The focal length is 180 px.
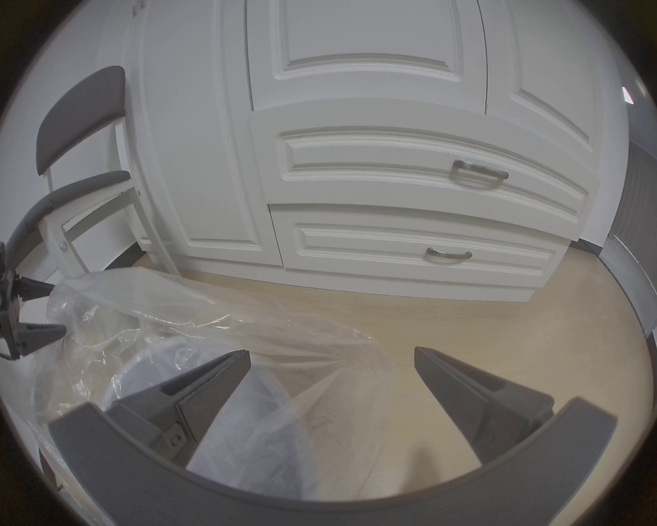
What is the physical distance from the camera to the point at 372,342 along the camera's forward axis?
37.5cm

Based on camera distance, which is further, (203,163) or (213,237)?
(213,237)

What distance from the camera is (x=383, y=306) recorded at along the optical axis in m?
0.454

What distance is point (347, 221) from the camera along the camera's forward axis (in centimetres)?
35.3

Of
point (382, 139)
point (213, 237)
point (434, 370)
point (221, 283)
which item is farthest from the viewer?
point (221, 283)

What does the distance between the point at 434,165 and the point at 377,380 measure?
403mm

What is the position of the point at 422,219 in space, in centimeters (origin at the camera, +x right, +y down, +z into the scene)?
(18.1, -8.4, 31.4)

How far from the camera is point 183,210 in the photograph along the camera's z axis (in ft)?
1.362

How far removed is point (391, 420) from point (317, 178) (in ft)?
1.502

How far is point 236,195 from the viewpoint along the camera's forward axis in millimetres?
358

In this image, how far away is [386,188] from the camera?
284mm

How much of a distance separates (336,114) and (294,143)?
84mm

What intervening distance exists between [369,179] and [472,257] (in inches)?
11.58

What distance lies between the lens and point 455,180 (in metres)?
0.245

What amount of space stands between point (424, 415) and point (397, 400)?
60 millimetres

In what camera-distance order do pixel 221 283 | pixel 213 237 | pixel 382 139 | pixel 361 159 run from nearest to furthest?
pixel 382 139, pixel 361 159, pixel 213 237, pixel 221 283

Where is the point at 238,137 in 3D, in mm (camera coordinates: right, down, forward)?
(-174, -243, 276)

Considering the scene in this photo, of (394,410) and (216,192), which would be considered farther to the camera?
(216,192)

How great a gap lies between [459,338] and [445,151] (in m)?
0.407

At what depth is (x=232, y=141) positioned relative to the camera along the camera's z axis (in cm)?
28.1

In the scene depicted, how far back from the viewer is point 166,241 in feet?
1.699

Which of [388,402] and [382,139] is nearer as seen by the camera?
[382,139]

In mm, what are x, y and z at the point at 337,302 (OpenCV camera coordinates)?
(26, 105, 476)
